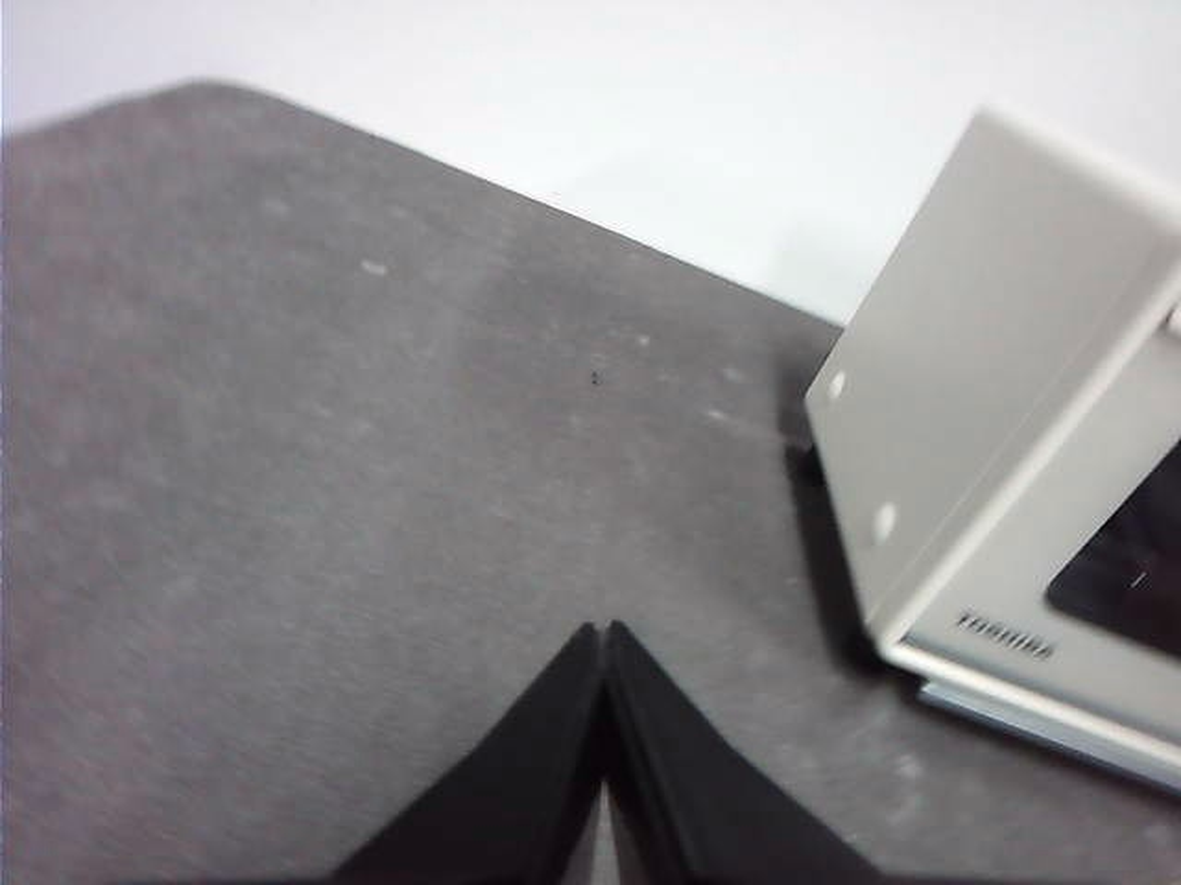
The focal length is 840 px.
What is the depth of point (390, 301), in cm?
45.6
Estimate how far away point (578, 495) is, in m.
0.38
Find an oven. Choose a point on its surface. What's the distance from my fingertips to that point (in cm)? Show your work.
Where the fingertips would meet: at (611, 644), depth ≈ 12.3 cm
Oven: at (1006, 423), depth ≈ 29.1 cm
Forward = object depth - fingertip depth = 29.1 - 12.3 = 16.8 cm
Right of the fingertips ≈ 13.8 cm
Down from the fingertips ≈ -3.7 cm
Distance = √(forward² + right² + down²) = √(16.8² + 13.8² + (-3.7)²) = 22.1 cm
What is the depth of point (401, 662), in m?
0.27
